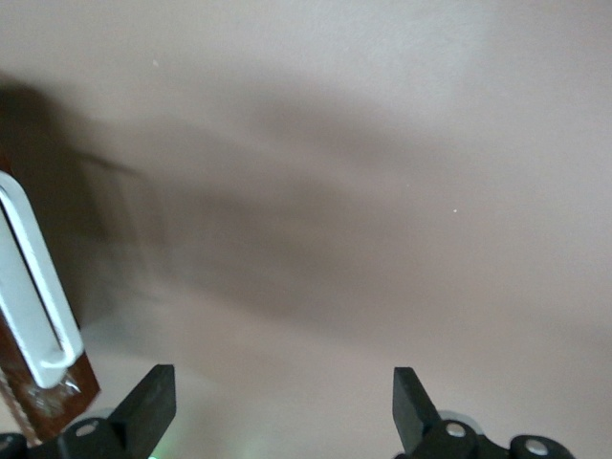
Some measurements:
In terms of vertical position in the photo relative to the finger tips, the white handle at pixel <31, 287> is further up.
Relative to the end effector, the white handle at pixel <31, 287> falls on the left.
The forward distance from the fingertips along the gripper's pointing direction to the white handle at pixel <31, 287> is 14.9cm.
